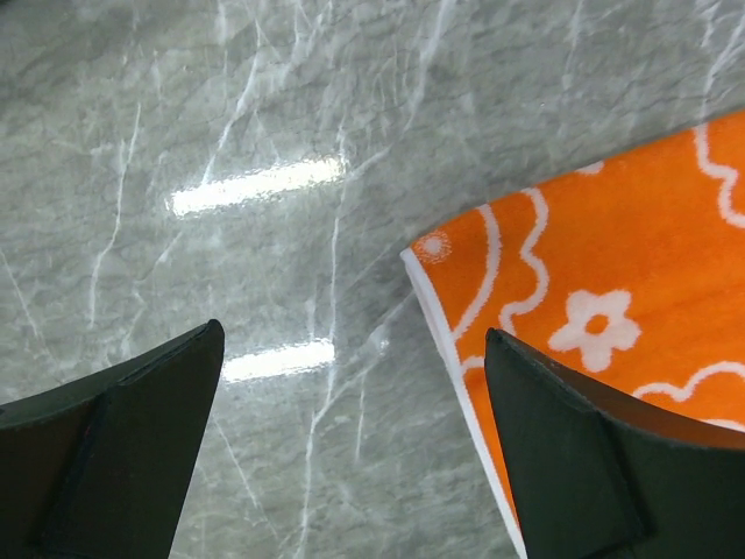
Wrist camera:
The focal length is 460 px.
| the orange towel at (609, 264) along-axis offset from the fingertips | 0.088 metres. |
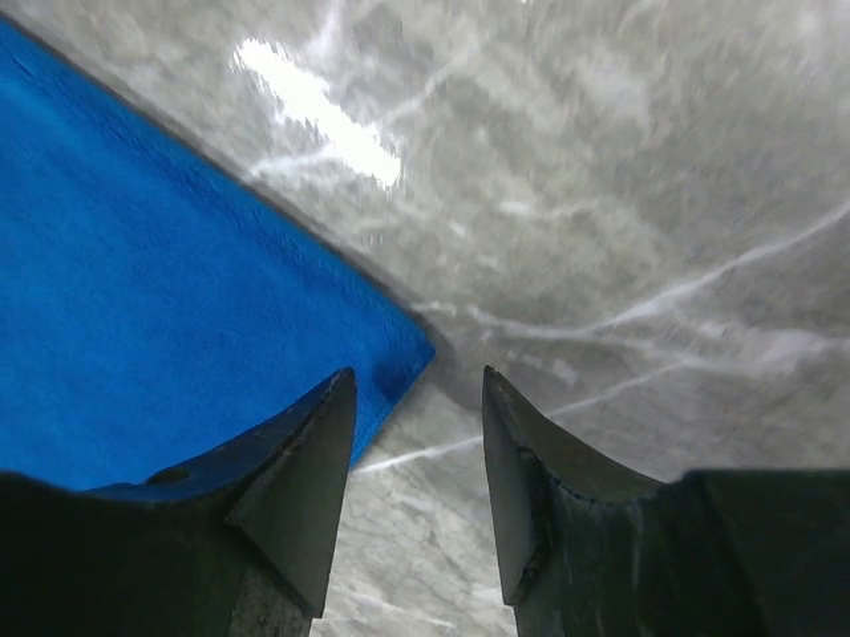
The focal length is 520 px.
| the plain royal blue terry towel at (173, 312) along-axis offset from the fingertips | 0.033 metres. |
